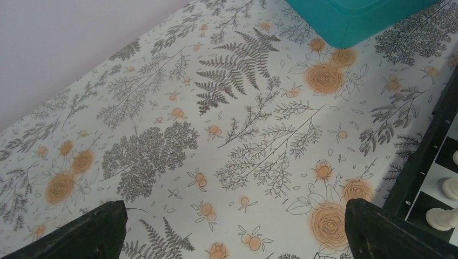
Relative to where the jaws point in the wrist view, the white pawn at (441, 218) is 3.1 inches down.
In the pointing direction, the distance still to close between the jaws and the white pawn at (441, 218) is 2.9 inches.
To be level with the teal box at (345, 21), the gripper must still advance 8.9 inches.
To bring the jaws onto the teal box at (345, 21) vertically in the wrist view, the gripper should travel 2.8 inches up.
The arm's lateral step to align the jaws with the white pawn at (441, 218) is 6.8 inches to the right.
